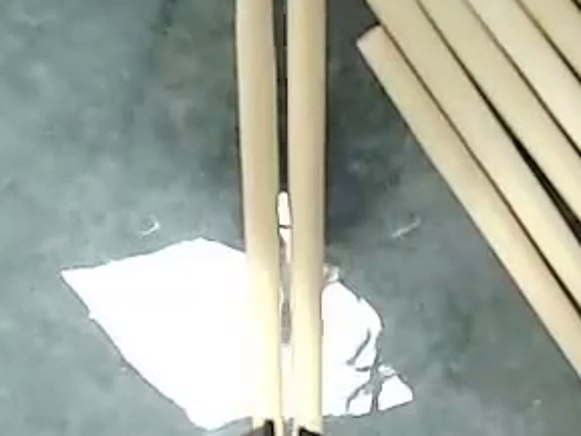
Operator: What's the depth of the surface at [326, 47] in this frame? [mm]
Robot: 137 mm
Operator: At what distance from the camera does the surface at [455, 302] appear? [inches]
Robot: 6.1 in
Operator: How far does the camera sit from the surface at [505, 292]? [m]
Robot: 0.153 m
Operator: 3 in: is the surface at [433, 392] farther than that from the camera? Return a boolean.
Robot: true
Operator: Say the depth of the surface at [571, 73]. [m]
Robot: 0.135 m
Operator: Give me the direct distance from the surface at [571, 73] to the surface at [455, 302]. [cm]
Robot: 4.3 cm
